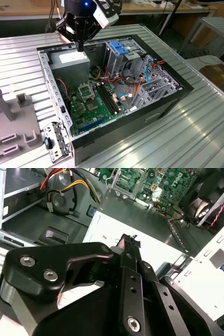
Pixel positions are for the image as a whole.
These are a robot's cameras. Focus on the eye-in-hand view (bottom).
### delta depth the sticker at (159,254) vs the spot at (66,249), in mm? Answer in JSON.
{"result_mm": 127}

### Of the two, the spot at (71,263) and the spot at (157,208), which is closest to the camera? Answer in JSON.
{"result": "spot at (71,263)"}

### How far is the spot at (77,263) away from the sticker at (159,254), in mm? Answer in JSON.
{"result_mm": 154}

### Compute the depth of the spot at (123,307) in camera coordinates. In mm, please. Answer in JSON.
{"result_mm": 68}

